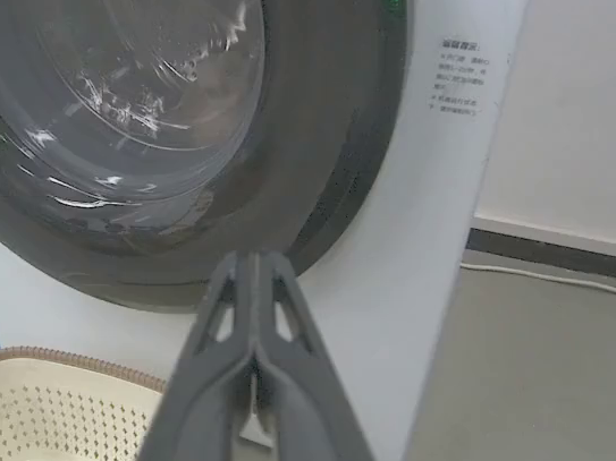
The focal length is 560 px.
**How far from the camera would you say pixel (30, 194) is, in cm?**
About 48.9 centimeters

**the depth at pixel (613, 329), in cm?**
About 89.3 centimeters

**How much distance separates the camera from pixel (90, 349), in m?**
About 0.631 meters

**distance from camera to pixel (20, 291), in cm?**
About 61.7 centimeters

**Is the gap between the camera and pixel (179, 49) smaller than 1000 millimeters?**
Yes

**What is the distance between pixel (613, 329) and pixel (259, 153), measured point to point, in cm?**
About 73.8 centimeters

